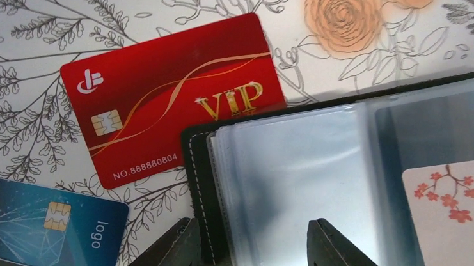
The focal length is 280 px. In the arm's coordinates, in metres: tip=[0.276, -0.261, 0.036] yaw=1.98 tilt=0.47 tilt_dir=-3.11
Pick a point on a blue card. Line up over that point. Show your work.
Blue card: pixel (52, 229)
Where the gripper would land: (245, 215)
Offset right in the image ≈ -0.079 m
Offset up in the image ≈ -0.003 m
Image right, in the arm's axes = (cos(yaw), sin(yaw)) = (cos(1.98), sin(1.98)) = (-0.398, 0.917)
Image up, in the arm's axes = (-sin(yaw), cos(yaw)) = (-0.917, -0.398)
Move = offset right × image right + offset up × image up = -0.079 × (-0.398, 0.917) + (-0.003) × (-0.917, -0.398) = (0.034, -0.071) m
Target = tip + move = (0.276, -0.261) + (0.034, -0.071) = (0.310, -0.332) m
Length of the move = √(0.034² + (-0.071)²) = 0.079 m
Lined up before the move (within 0.02 m)? 0.079 ≥ 0.02, so no
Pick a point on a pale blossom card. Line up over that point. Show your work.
Pale blossom card: pixel (464, 193)
Where the gripper would land: (245, 215)
Offset right in the image ≈ 0.075 m
Offset up in the image ≈ 0.011 m
Image right, in the arm's axes = (cos(yaw), sin(yaw)) = (cos(1.98), sin(1.98)) = (-0.398, 0.917)
Image up, in the arm's axes = (-sin(yaw), cos(yaw)) = (-0.917, -0.398)
Move = offset right × image right + offset up × image up = 0.075 × (-0.398, 0.917) + 0.011 × (-0.917, -0.398) = (-0.040, 0.064) m
Target = tip + move = (0.276, -0.261) + (-0.040, 0.064) = (0.236, -0.197) m
Length of the move = √((-0.040)² + 0.064²) = 0.075 m
Lined up before the move (within 0.02 m)? 0.075 ≥ 0.02, so no
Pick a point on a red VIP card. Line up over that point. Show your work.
Red VIP card: pixel (193, 78)
Where the gripper would land: (245, 215)
Offset right in the image ≈ -0.022 m
Offset up in the image ≈ 0.058 m
Image right, in the arm's axes = (cos(yaw), sin(yaw)) = (cos(1.98), sin(1.98)) = (-0.398, 0.917)
Image up, in the arm's axes = (-sin(yaw), cos(yaw)) = (-0.917, -0.398)
Move = offset right × image right + offset up × image up = -0.022 × (-0.398, 0.917) + 0.058 × (-0.917, -0.398) = (-0.044, -0.043) m
Target = tip + move = (0.276, -0.261) + (-0.044, -0.043) = (0.232, -0.304) m
Length of the move = √((-0.044)² + (-0.043)²) = 0.062 m
Lined up before the move (within 0.02 m)? 0.062 ≥ 0.02, so no
